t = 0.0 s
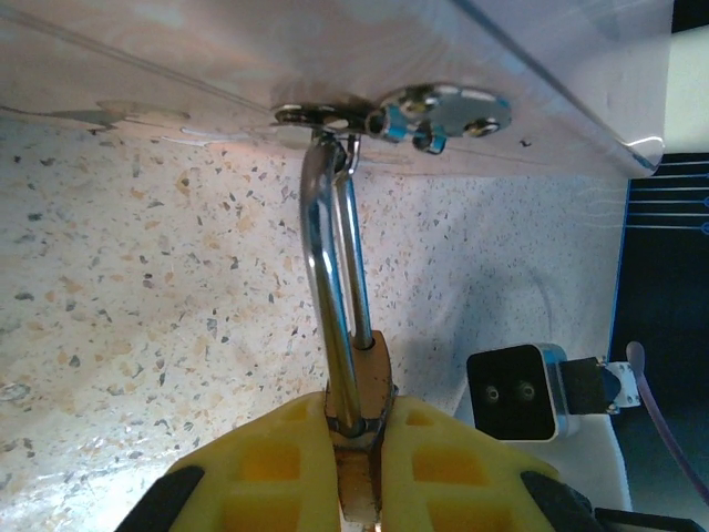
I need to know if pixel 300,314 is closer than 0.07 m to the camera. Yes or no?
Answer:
no
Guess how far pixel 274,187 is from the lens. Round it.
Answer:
0.13 m
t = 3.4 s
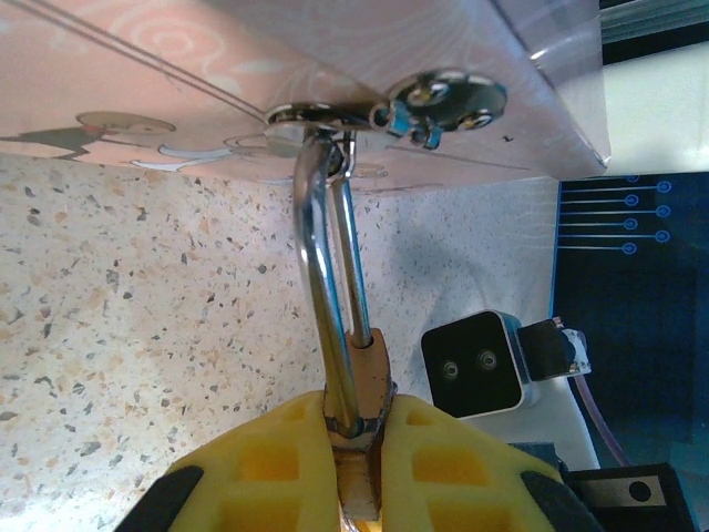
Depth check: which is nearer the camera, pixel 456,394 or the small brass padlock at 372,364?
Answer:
the small brass padlock at 372,364
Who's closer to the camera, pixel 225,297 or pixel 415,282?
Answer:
pixel 225,297
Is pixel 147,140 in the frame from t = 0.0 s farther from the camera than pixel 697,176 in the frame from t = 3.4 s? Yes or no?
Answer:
no
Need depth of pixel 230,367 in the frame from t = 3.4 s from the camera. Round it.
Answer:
0.14 m
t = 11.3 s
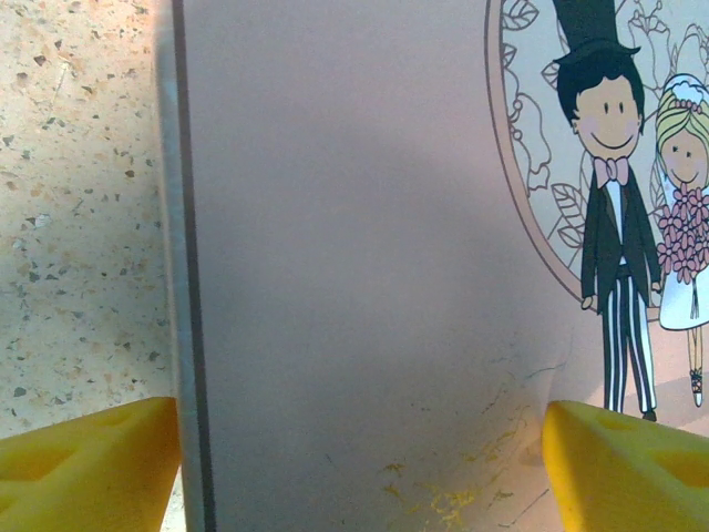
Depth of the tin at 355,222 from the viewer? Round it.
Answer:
0.09 m
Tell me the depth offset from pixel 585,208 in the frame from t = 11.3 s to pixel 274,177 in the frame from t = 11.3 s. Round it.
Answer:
-0.03 m
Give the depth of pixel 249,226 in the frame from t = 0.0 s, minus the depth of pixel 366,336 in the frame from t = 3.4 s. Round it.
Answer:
0.03 m
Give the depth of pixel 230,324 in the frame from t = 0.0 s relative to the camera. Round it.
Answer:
0.12 m
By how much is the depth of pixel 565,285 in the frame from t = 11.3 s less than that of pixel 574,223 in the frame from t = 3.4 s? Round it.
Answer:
0.56 m
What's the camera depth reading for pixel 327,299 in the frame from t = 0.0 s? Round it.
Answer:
0.06 m
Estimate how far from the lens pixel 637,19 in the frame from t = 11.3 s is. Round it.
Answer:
0.12 m
